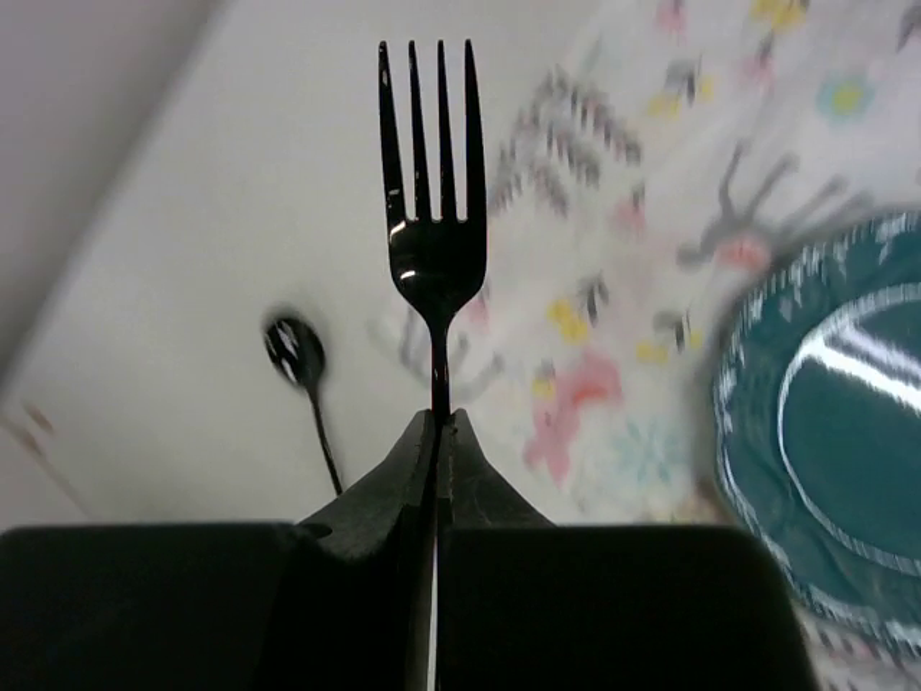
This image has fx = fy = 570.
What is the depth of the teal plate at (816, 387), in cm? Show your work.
Physical span ≈ 18.1 cm
Edge pixels: (817, 245), (817, 613)
Apparent span = 613 − 245 = 368 px
Distance = focal length × physical span / apparent span = 570 × 18.1 / 368 = 28.0 cm
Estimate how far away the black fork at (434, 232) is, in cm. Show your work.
Physical span ≈ 2.3 cm
Edge pixels: (389, 235), (485, 229)
Apparent span = √((485 − 389)² + (235 − 229)²) = 96 px
Distance = focal length × physical span / apparent span = 570 × 2.3 / 96 = 13.7 cm
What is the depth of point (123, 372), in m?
0.408
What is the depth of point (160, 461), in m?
0.395
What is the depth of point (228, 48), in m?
0.395
